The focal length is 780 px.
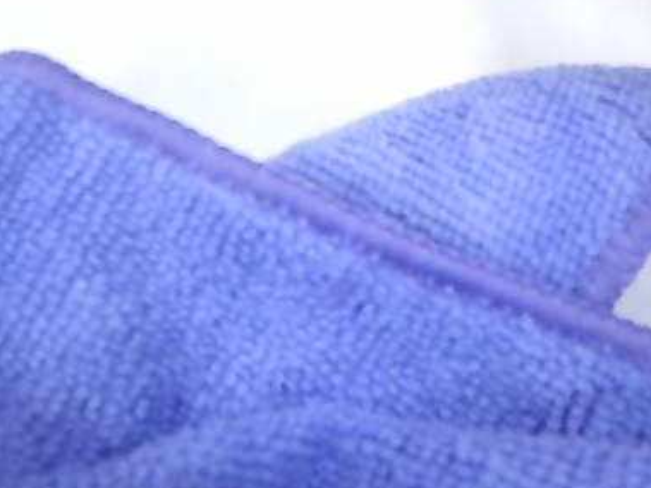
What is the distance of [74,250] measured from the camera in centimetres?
11.3

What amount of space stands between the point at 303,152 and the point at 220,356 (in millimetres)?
39

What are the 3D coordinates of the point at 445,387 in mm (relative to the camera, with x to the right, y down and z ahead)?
(17, 20, 113)

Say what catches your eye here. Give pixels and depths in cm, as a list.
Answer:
- rag (260, 354): 11.2 cm

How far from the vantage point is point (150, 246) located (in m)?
0.116

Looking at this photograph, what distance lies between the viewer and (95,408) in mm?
105

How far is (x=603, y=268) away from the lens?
0.415 feet

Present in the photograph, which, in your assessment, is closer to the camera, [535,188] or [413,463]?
[413,463]

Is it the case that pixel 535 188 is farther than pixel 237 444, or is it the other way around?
pixel 535 188

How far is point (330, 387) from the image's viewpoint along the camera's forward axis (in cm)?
11.1

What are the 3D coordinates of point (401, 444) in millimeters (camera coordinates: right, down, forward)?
(9, 25, 99)

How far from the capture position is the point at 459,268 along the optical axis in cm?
11.9

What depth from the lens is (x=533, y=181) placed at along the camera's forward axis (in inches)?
5.00

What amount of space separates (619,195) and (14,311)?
9.4 cm

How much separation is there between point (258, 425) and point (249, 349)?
0.053ft

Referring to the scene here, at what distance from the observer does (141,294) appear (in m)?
0.113
